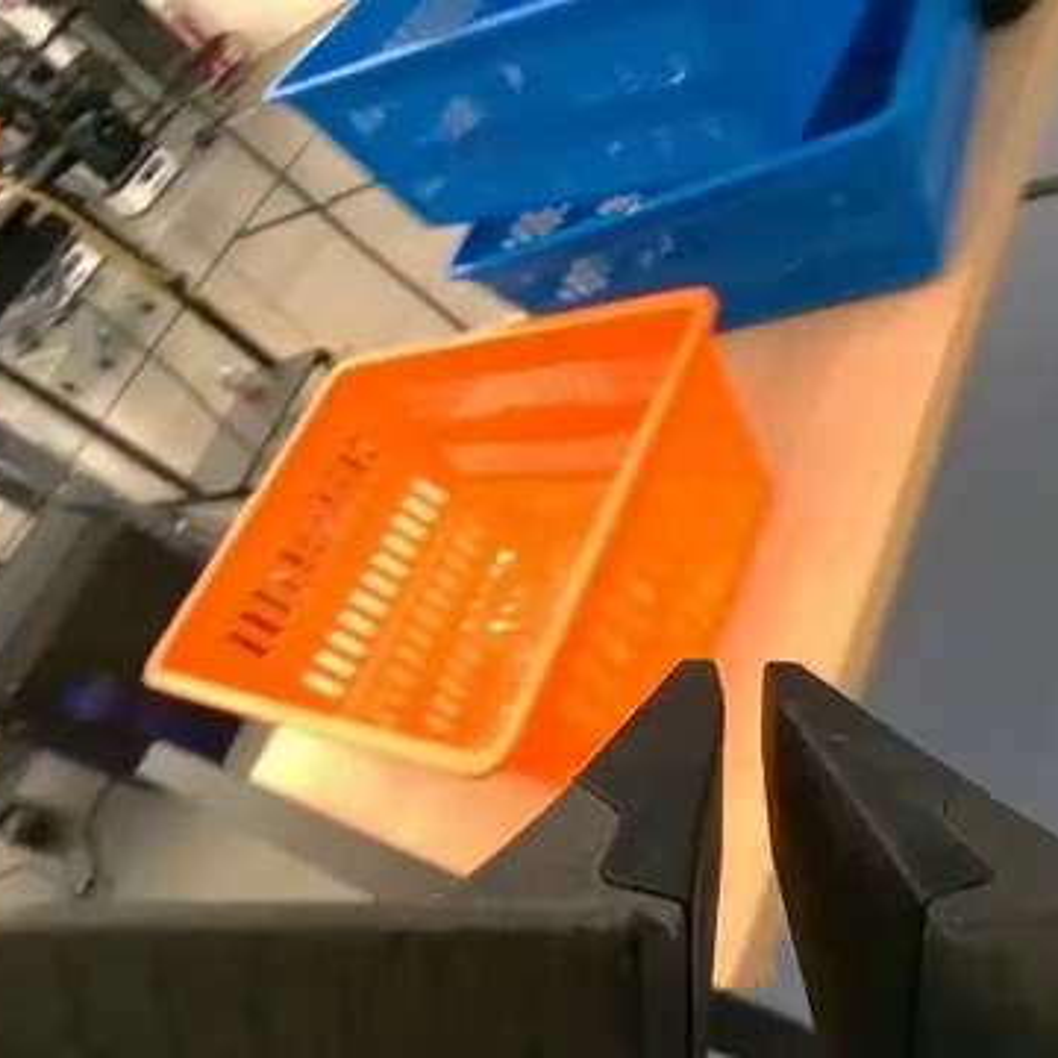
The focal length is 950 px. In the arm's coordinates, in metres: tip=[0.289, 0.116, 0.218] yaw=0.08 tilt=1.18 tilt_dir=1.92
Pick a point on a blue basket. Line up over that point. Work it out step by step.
Blue basket: at (515, 104)
Spot straight below the gripper: right of the image
Offset right in the image ~ -0.045 m
Offset up in the image ~ 0.183 m
Image right, in the arm's axes = (cos(yaw), sin(yaw)) = (cos(0.08), sin(0.08)) = (0.997, 0.080)
Image up, in the arm's axes = (-sin(yaw), cos(yaw)) = (-0.080, 0.997)
Move = offset right * image right + offset up * image up = -0.045 * (0.997, 0.080) + 0.183 * (-0.080, 0.997) = (-0.060, 0.179) m
Target = tip + move = (0.289, 0.116) + (-0.060, 0.179) = (0.229, 0.295) m
Distance to move = sqrt((-0.060)**2 + 0.179**2) = 0.189 m
Lined up before moving (within 0.02 m)? 0.189 >= 0.02, so no
